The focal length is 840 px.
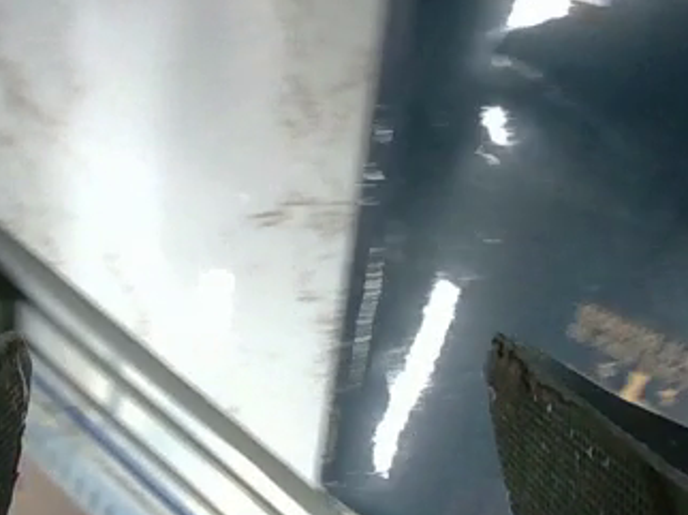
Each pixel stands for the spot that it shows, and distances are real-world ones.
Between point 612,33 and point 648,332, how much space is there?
0.202 ft

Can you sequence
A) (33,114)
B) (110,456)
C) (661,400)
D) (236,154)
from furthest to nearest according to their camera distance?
(110,456) > (33,114) > (236,154) > (661,400)

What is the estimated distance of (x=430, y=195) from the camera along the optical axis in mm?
190

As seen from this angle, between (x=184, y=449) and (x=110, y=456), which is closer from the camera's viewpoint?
(x=184, y=449)

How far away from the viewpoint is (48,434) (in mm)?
415

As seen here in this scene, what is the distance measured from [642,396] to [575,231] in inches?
1.55

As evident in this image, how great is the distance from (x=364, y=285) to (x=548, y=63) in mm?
77

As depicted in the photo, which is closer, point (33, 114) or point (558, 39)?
point (558, 39)

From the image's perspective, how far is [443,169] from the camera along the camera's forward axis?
0.185 meters

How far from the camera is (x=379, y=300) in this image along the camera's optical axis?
21.4 cm

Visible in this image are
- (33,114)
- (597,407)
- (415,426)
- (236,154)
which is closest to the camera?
(597,407)

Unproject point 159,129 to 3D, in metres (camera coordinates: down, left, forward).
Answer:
(-0.043, 0.062, 0.273)

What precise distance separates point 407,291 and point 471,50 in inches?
2.51

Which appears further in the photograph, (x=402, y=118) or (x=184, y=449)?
(x=184, y=449)

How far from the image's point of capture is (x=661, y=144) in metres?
0.157

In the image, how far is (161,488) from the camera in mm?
372

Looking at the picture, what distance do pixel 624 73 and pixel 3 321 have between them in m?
0.312

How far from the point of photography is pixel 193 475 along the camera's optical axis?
35.2cm

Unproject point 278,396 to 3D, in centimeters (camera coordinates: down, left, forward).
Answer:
(4.9, 2.4, 29.7)

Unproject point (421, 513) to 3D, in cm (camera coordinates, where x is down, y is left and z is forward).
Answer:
(7.2, -2.2, 24.1)

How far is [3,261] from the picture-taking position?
0.371m

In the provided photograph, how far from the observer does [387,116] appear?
0.614ft

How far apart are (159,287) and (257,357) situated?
4.9 cm
